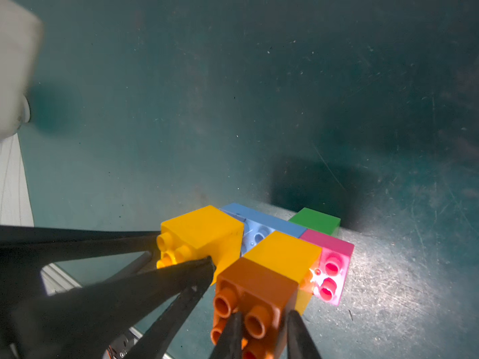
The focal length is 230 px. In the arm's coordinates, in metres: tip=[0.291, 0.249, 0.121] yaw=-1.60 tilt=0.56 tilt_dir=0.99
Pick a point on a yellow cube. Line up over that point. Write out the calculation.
Yellow cube: at (286, 254)
Going straight down, the gripper lands at: (259, 326)
Offset right in the picture: about 0.002 m
Offset up in the picture: about 0.022 m
Picture right, in the arm's axes = (cos(yaw), sin(yaw)) = (cos(-1.60), sin(-1.60)) = (-0.029, -1.000)
Picture up, in the arm's axes = (-sin(yaw), cos(yaw)) = (1.000, -0.029)
Move = offset right * picture right + offset up * picture up = 0.002 * (-0.029, -1.000) + 0.022 * (1.000, -0.029) = (0.022, -0.003) m
Goal = tip + move = (0.291, 0.249) + (0.022, -0.003) = (0.313, 0.246) m
Distance to move = sqrt(0.022^2 + (-0.003)^2) = 0.022 m
Already lined up (within 0.02 m)? 0.022 >= 0.02, so no
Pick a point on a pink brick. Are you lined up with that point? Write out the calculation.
Pink brick: at (331, 274)
Going straight down, the gripper lands at: (259, 326)
Offset right in the picture: about 0.021 m
Offset up in the picture: about 0.007 m
Picture right, in the arm's axes = (cos(yaw), sin(yaw)) = (cos(-1.60), sin(-1.60)) = (-0.029, -1.000)
Picture up, in the arm's axes = (-sin(yaw), cos(yaw)) = (1.000, -0.029)
Move = offset right * picture right + offset up * picture up = 0.021 * (-0.029, -1.000) + 0.007 * (1.000, -0.029) = (0.006, -0.021) m
Goal = tip + move = (0.291, 0.249) + (0.006, -0.021) = (0.297, 0.228) m
Distance to move = sqrt(0.006^2 + (-0.021)^2) = 0.022 m
Lined up (within 0.02 m)? 0.022 >= 0.02, so no
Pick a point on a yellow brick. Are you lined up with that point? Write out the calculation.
Yellow brick: at (203, 233)
Going straight down, the gripper lands at: (259, 326)
Offset right in the picture: about -0.046 m
Offset up in the picture: about 0.026 m
Picture right, in the arm's axes = (cos(yaw), sin(yaw)) = (cos(-1.60), sin(-1.60)) = (-0.029, -1.000)
Picture up, in the arm's axes = (-sin(yaw), cos(yaw)) = (1.000, -0.029)
Move = offset right * picture right + offset up * picture up = -0.046 * (-0.029, -1.000) + 0.026 * (1.000, -0.029) = (0.027, 0.045) m
Goal = tip + move = (0.291, 0.249) + (0.027, 0.045) = (0.318, 0.294) m
Distance to move = sqrt(0.027^2 + 0.045^2) = 0.052 m
Lined up (within 0.02 m)? 0.052 >= 0.02, so no
